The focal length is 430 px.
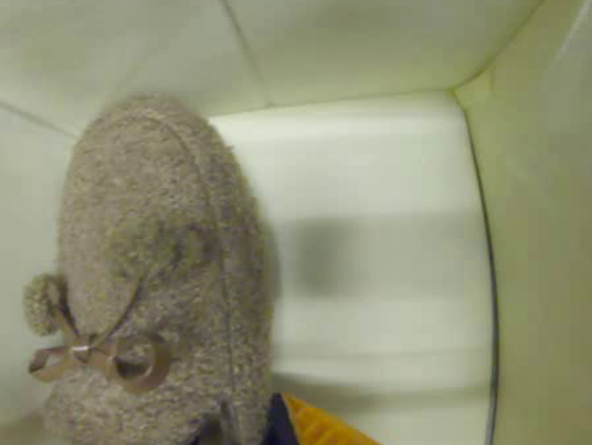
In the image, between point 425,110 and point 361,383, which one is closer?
point 361,383

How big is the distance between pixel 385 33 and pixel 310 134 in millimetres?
73

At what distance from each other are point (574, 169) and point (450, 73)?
79 millimetres

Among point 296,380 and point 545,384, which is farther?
point 296,380

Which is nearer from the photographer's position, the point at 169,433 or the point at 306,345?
the point at 169,433

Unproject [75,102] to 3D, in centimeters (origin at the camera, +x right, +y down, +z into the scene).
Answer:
(-8.8, -5.6, 14.9)

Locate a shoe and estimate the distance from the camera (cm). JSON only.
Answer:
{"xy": [160, 260], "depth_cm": 11.6}

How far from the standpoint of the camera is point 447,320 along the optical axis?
0.557ft

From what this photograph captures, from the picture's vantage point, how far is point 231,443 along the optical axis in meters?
0.106

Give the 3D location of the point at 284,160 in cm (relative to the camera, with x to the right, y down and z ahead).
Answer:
(-0.5, -3.2, 18.9)

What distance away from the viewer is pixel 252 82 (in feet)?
0.522

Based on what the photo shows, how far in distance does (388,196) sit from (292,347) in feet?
0.278

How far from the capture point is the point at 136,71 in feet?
0.448

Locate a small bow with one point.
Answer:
(99,351)

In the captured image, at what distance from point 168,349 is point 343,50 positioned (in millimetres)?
126

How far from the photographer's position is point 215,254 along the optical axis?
118mm

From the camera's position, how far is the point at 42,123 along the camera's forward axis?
0.161 meters

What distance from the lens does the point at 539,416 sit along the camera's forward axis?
119 mm

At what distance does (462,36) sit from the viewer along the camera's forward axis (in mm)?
128
